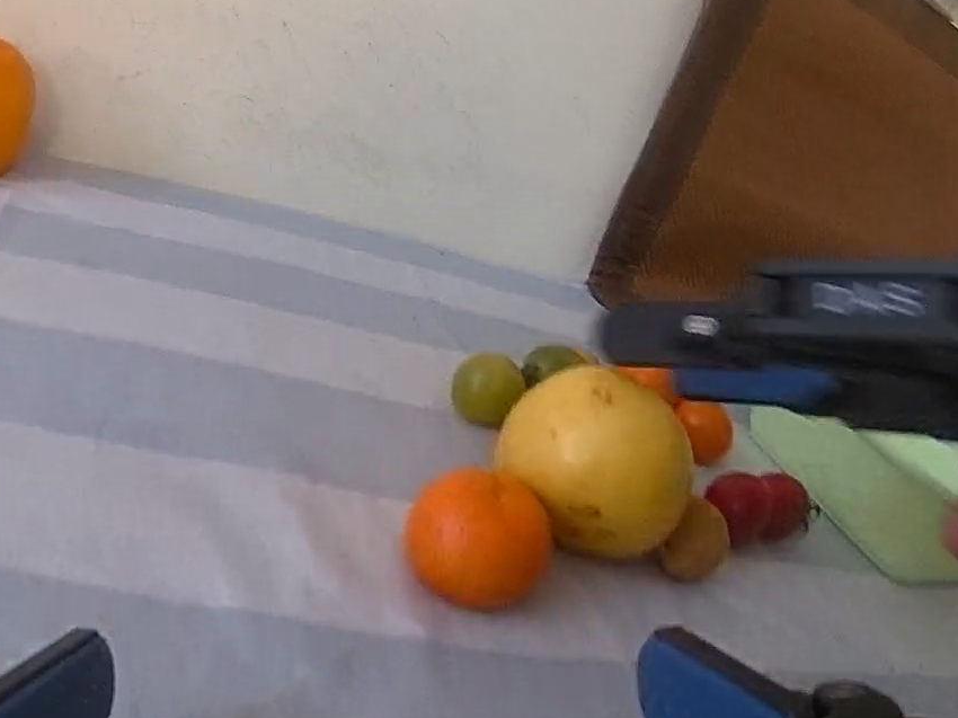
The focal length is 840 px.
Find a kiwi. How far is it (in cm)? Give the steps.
Position in the image: (694, 542)
Edges: (676, 580), (721, 512)
Apparent size = sqrt((721 - 676)^2 + (580 - 512)^2) = 82 px
True size: about 2.8 cm
Depth = focal length * true size / apparent size = 840 * 2.8 / 82 = 28.7 cm
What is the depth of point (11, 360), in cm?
26.4
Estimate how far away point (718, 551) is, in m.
0.272
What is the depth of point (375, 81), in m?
0.494
